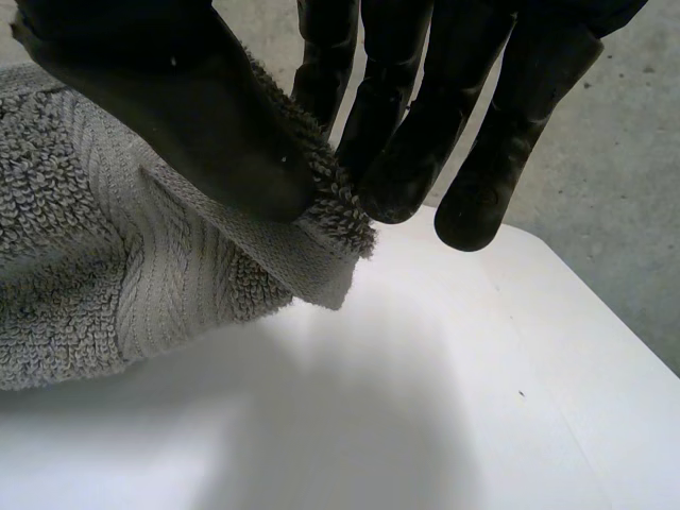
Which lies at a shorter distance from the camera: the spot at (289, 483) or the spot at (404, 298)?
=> spot at (289, 483)
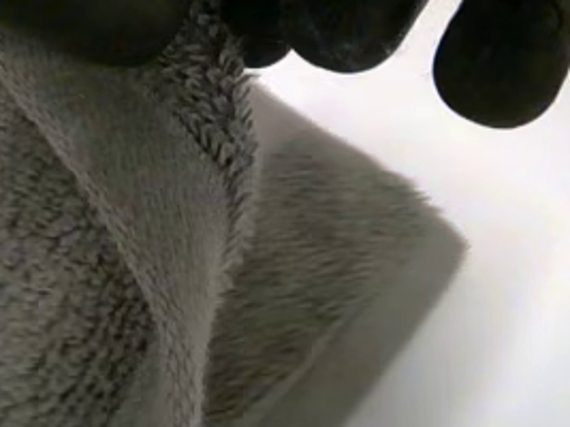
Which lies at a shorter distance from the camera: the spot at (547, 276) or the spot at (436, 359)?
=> spot at (436, 359)
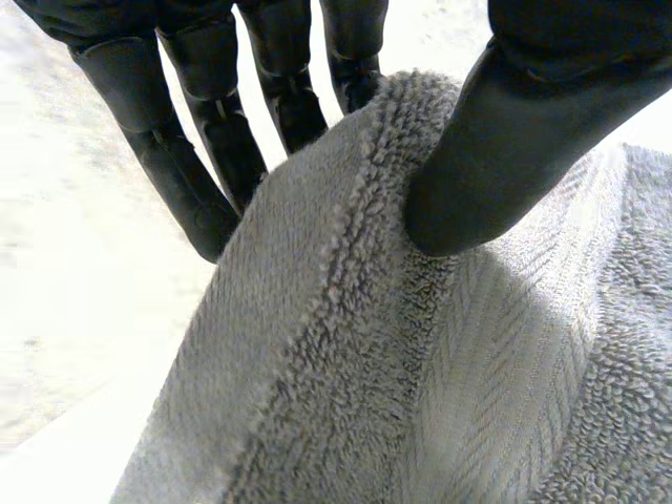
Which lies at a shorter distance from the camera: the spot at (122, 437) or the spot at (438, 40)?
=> spot at (122, 437)
